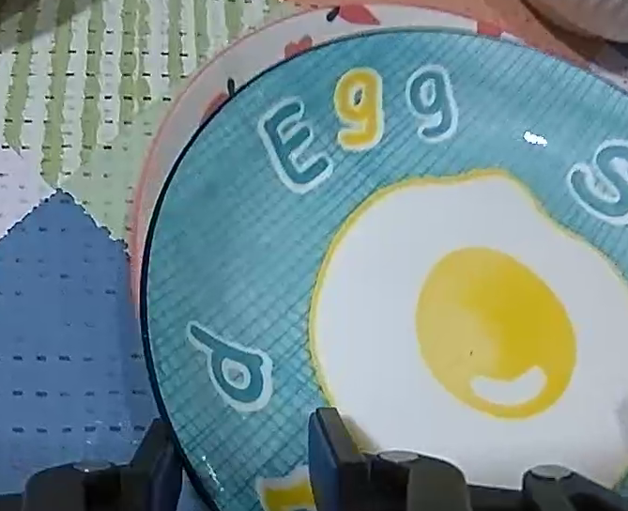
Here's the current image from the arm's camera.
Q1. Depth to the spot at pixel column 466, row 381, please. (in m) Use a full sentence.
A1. The camera is separated from the spot at pixel column 466, row 381 by 0.201 m.

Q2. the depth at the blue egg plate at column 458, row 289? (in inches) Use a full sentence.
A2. From where the picture was taken, the blue egg plate at column 458, row 289 is about 8.4 in away.

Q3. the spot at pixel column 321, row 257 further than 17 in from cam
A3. no

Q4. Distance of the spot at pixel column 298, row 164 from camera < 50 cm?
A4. yes

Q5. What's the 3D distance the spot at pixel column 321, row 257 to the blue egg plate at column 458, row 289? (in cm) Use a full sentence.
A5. The vector from the spot at pixel column 321, row 257 to the blue egg plate at column 458, row 289 has a length of 4.4 cm.

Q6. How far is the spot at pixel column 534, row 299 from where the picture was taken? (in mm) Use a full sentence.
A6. The spot at pixel column 534, row 299 sits 217 mm from the camera.

